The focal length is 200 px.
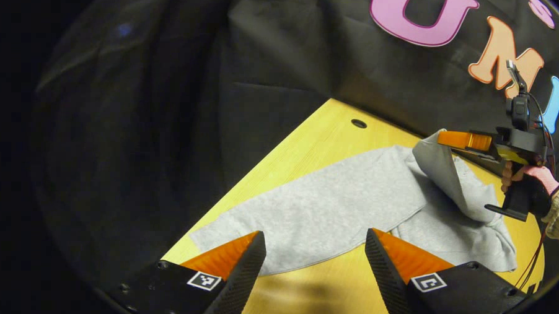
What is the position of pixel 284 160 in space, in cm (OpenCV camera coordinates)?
(1.0, 0.8, 39.4)

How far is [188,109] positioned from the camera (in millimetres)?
539

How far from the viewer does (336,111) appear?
625mm

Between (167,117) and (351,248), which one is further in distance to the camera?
(167,117)

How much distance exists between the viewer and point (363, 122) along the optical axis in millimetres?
578

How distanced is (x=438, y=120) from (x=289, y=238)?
63.7 centimetres

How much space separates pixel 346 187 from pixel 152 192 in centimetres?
54.7

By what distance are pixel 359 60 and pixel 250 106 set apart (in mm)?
416

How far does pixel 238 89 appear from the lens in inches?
25.00

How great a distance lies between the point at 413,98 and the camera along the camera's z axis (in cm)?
51.6

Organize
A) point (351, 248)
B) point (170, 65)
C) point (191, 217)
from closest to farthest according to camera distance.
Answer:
point (351, 248), point (170, 65), point (191, 217)

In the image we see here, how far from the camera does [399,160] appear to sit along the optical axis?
417 millimetres

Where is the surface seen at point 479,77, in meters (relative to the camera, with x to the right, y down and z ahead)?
(0.603, -0.286, 0.322)

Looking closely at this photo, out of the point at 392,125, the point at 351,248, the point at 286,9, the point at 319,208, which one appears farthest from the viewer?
the point at 392,125

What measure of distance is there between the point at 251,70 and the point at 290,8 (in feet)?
0.891

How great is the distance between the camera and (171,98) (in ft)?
1.503

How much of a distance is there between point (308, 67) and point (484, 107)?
642 mm

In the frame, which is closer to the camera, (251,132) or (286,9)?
(286,9)

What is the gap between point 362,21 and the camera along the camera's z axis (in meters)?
0.443

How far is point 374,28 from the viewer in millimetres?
440

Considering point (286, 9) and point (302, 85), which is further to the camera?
point (302, 85)

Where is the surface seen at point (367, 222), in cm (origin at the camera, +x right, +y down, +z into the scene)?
(13.5, 12.2, 27.9)

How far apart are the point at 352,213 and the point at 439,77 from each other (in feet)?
1.811
